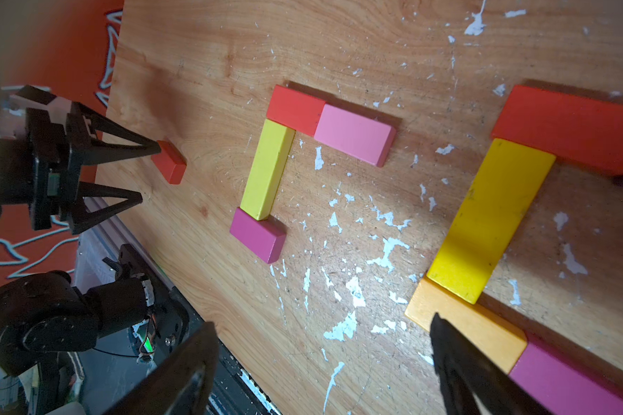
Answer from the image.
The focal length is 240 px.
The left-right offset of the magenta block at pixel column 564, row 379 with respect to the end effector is 0.124 metres to the right.
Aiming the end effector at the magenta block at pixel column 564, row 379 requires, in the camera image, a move down.
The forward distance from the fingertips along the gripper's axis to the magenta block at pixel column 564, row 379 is 0.009 metres.
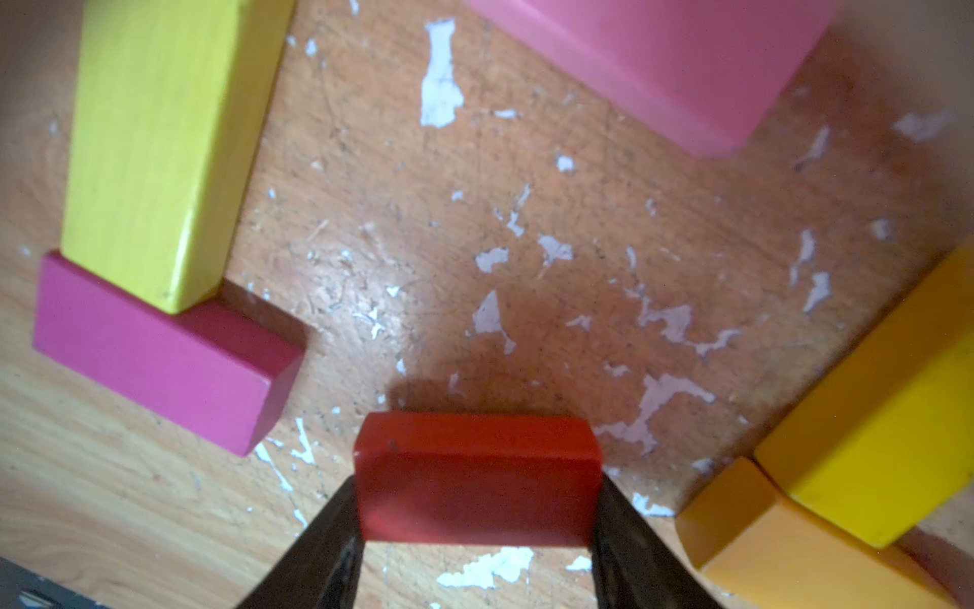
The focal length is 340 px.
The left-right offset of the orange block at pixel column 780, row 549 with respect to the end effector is 0.076 metres to the right.
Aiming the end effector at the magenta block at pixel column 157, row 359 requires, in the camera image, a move up.
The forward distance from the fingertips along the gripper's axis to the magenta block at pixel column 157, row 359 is 0.007 metres.
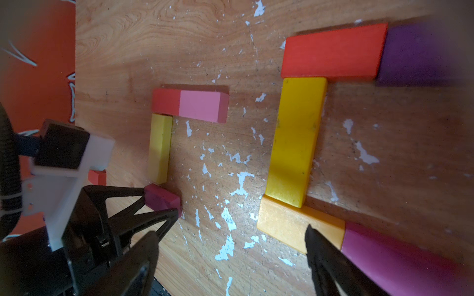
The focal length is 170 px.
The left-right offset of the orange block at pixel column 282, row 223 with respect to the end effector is 0.039 metres to the right.
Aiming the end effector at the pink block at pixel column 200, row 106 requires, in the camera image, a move up.
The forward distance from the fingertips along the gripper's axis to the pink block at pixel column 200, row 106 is 0.115 metres.
